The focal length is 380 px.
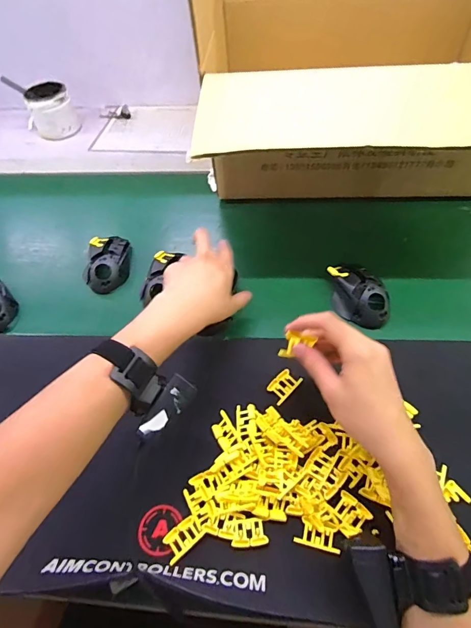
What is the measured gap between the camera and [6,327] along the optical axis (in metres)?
0.58

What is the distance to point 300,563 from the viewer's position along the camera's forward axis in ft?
1.24

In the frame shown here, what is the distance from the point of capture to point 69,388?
12.47 inches

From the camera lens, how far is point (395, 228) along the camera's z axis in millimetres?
687

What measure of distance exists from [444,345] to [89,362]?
0.52 meters

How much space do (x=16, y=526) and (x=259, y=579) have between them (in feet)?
0.74

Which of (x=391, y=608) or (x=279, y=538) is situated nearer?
(x=391, y=608)

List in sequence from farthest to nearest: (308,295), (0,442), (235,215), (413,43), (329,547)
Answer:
(413,43) > (235,215) > (308,295) > (329,547) > (0,442)

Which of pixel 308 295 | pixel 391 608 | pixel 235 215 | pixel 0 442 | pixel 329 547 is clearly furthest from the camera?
pixel 235 215

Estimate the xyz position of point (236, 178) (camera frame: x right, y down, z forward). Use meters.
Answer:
(0.002, -0.237, 0.671)

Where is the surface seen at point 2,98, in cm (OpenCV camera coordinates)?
(-64.9, -60.1, 107.0)

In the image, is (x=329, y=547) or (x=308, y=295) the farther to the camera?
(x=308, y=295)

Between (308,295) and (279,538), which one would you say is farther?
(308,295)

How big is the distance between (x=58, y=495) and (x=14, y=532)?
39mm

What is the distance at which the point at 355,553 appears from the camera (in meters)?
0.34

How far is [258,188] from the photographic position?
0.69m

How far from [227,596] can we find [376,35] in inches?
41.40

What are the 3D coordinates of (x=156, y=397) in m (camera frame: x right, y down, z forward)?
(-0.075, 0.078, 0.361)

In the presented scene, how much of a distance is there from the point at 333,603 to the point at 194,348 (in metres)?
0.32

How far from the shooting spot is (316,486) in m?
0.41

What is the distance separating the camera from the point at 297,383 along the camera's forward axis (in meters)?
0.48

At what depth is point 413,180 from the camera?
25.85 inches

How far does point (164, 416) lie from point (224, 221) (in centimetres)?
47.4
